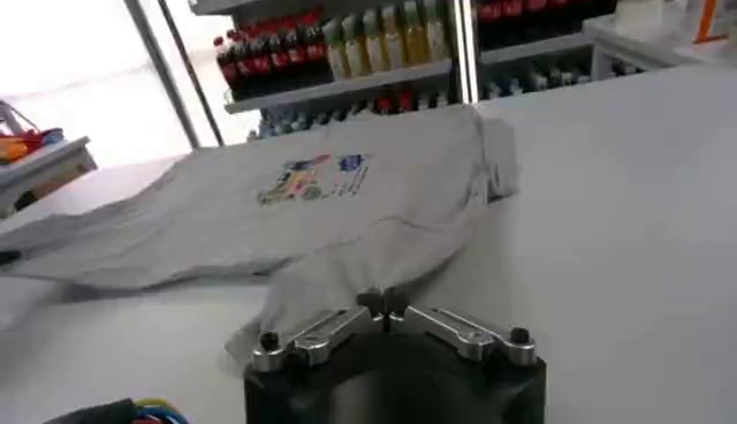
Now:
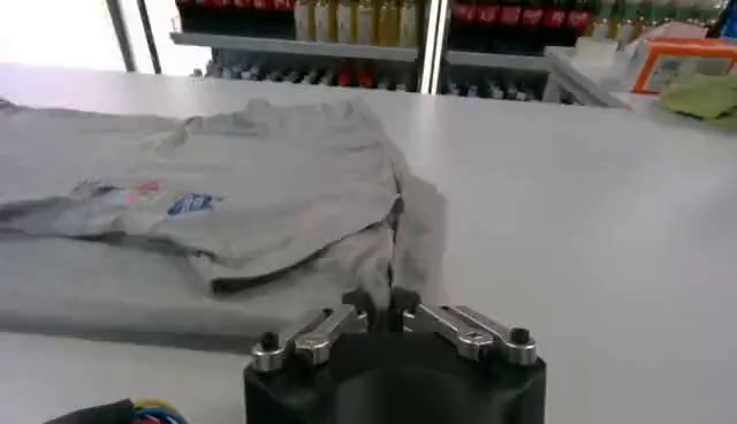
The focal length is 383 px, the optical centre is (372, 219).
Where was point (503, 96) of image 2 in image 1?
[548, 81]
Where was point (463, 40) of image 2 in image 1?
[494, 39]
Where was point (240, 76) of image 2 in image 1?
[290, 127]
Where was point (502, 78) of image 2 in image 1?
[543, 64]
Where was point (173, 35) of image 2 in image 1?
[227, 106]
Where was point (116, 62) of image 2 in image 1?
[183, 142]
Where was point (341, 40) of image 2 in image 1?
[375, 71]
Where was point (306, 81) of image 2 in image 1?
[350, 115]
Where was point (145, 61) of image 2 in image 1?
[207, 135]
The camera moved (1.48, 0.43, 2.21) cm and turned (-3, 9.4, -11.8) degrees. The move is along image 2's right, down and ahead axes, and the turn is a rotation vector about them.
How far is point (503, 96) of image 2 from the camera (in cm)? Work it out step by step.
Same point in image 1: (548, 81)
Lens distortion: small
Without the rotation = (548, 81) rotated by (3, -9.4, 11.8) degrees = (504, 99)
Shift in y = 99 - 96 = 3 px, too small to triangulate
Estimated depth ~ 136.7 cm
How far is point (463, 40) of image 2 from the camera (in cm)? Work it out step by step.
Same point in image 1: (494, 39)
Lens distortion: small
Without the rotation = (494, 39) rotated by (3, -9.4, 11.8) degrees = (465, 45)
Shift in y = 45 - 40 = 5 px, too small to triangulate
Estimated depth ~ 128.6 cm
